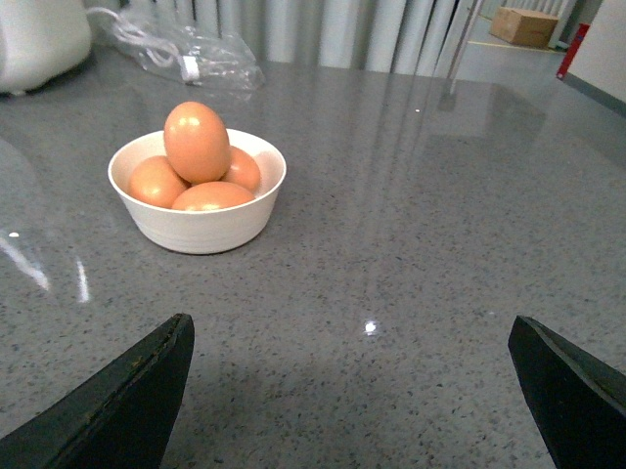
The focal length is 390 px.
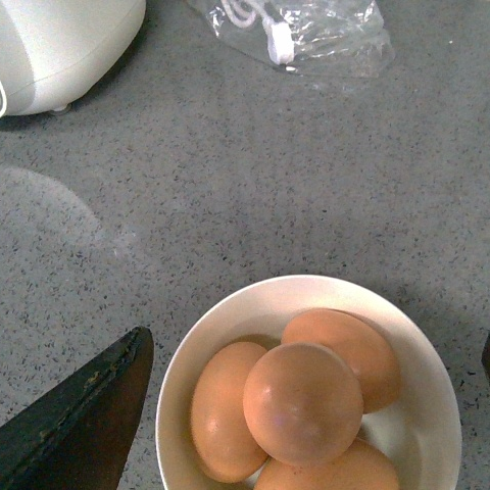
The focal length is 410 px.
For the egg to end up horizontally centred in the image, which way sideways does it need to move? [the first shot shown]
right
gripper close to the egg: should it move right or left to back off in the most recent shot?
left
